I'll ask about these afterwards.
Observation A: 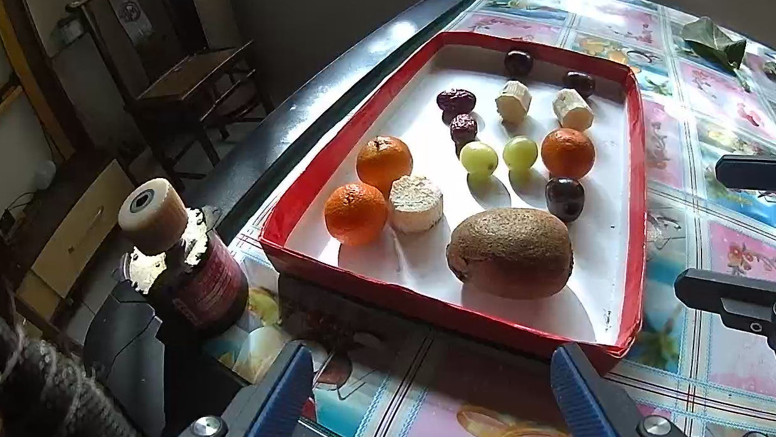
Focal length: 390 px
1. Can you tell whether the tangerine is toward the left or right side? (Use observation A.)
right
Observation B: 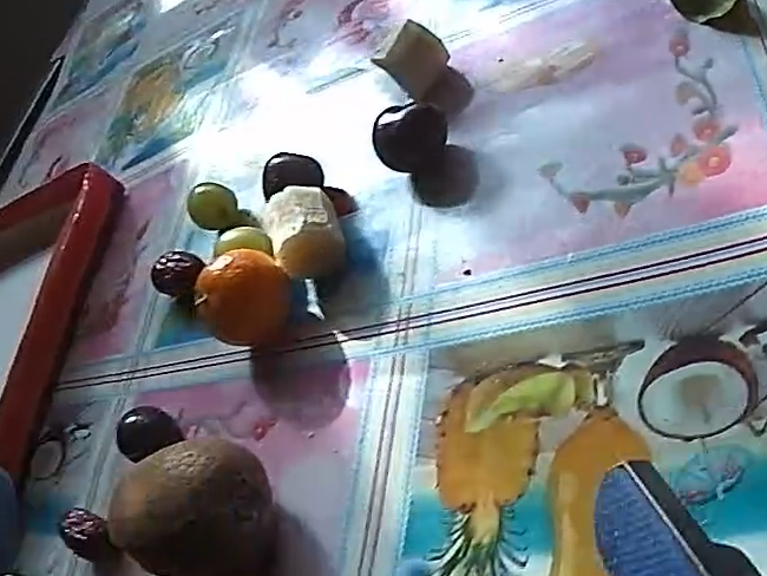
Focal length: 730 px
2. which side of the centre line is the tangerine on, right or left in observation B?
left
